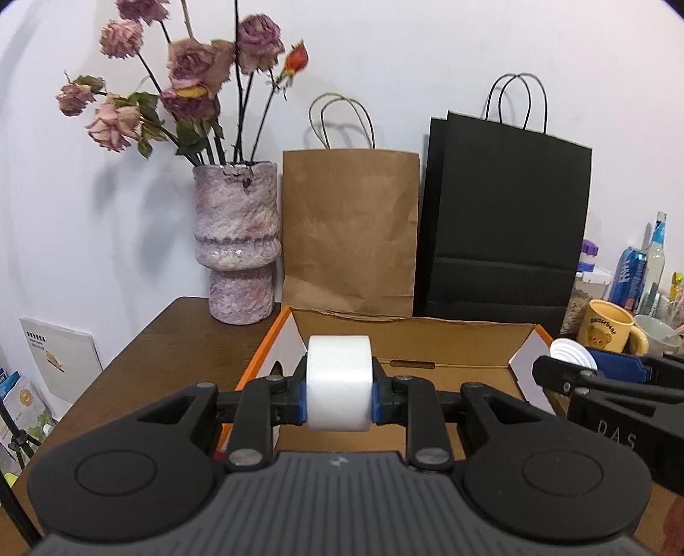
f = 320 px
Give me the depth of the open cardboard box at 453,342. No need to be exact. The open cardboard box at 453,342 sits 384 millimeters from the camera.
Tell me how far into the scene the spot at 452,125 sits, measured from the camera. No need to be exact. The depth at the spot at 452,125 is 363 millimeters.
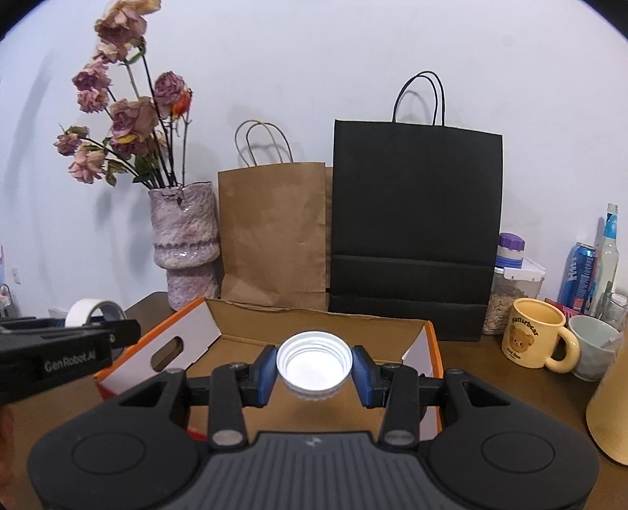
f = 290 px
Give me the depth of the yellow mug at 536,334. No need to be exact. The yellow mug at 536,334 sits 322 millimeters from the camera.
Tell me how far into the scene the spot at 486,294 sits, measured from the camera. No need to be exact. The depth at the spot at 486,294 is 397 millimeters.
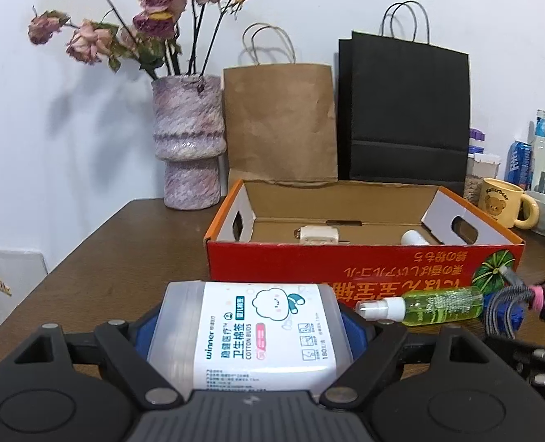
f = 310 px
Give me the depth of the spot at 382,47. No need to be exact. The spot at 382,47 sits 456 millimeters from the camera.
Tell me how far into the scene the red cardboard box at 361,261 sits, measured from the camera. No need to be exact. The depth at the red cardboard box at 361,261 is 252 millimeters.
